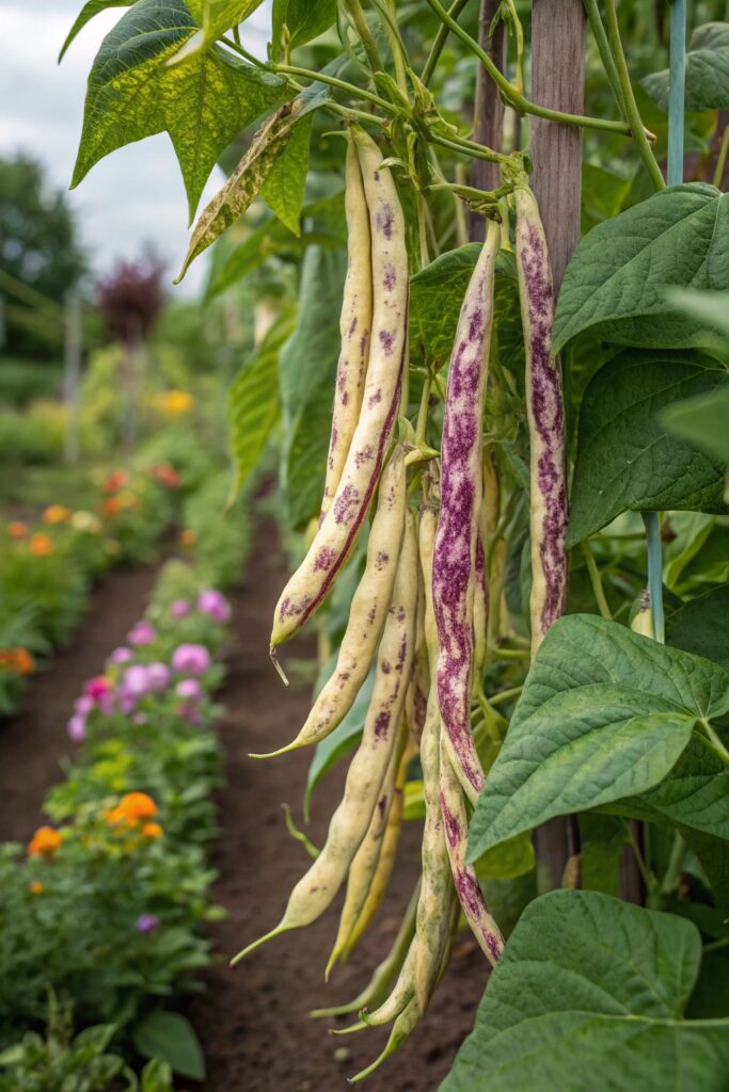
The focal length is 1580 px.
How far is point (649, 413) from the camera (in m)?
0.445
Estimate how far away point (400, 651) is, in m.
0.463
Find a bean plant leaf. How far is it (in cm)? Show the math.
Location: (252, 172)
Edge pixels: (177, 280), (317, 84)
Size in pixels = √((317 - 177)² + (280 - 84)²) = 241 px
Real size ≈ 6.8 cm
Depth = focal length · real size / size in pixels = 1580 · 6.8 / 241 = 44.6 cm
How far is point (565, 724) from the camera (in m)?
0.400
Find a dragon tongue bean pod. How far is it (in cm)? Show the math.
Location: (463, 513)
Edge pixels: (468, 792), (490, 225)
Size in pixels = √((490 - 468)² + (792 - 225)²) = 567 px
Real size ≈ 15.7 cm
Depth = focal length · real size / size in pixels = 1580 · 15.7 / 567 = 43.7 cm
